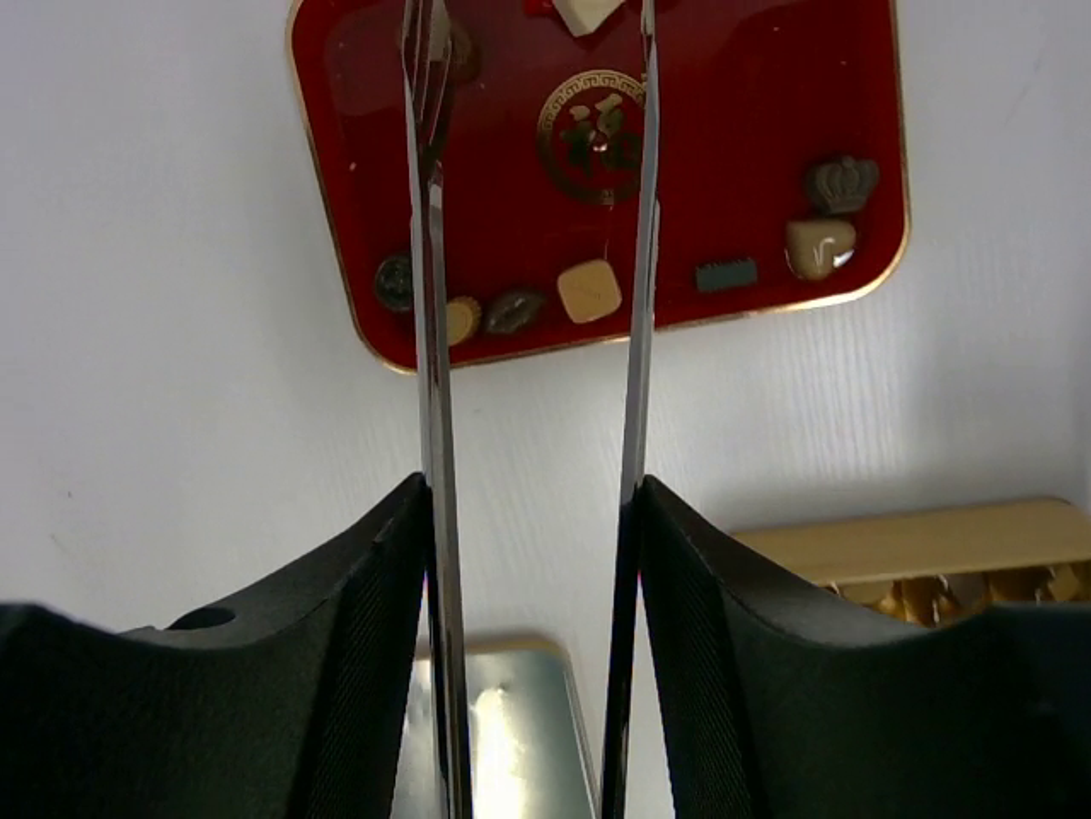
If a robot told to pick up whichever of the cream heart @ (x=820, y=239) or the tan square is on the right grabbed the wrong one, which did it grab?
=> The tan square
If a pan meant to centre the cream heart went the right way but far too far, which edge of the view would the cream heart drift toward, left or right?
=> Left
